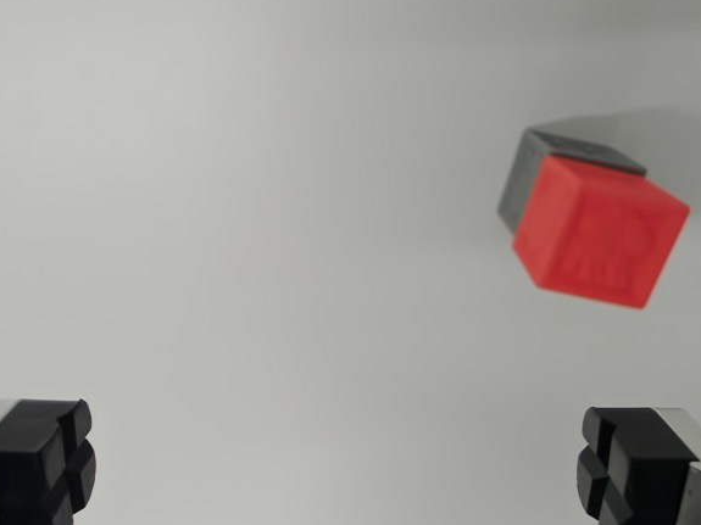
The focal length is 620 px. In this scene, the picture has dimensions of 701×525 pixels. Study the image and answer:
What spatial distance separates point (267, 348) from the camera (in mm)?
440

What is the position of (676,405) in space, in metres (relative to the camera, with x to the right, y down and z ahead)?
(0.238, 0.104, 0.457)

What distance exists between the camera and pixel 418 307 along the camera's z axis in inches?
16.84

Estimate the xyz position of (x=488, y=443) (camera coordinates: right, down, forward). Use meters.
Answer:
(0.105, 0.138, 0.472)

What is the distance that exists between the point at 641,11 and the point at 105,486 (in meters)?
0.496

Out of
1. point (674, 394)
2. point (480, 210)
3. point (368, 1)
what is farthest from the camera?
point (674, 394)

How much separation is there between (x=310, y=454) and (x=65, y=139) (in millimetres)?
283

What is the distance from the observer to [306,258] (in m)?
0.414

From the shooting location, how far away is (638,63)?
0.366 metres

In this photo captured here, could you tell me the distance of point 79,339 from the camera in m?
0.436

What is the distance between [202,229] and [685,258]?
320mm

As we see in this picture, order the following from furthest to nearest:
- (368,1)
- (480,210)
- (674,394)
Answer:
(674,394), (480,210), (368,1)

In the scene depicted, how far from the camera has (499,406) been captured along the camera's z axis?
459 millimetres

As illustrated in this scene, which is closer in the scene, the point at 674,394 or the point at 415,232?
the point at 415,232

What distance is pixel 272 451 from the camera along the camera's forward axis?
1.556ft

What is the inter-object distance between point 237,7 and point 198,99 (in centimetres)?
5.8

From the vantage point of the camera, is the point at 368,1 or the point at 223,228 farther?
the point at 223,228

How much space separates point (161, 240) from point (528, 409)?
0.290 m

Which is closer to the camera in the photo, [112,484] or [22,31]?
[22,31]

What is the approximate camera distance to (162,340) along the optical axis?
0.437 m

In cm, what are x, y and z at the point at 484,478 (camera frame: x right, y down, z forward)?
(10.4, 16.8, 48.5)

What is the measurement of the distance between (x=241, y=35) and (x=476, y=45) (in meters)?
0.137

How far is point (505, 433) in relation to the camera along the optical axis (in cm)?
46.8
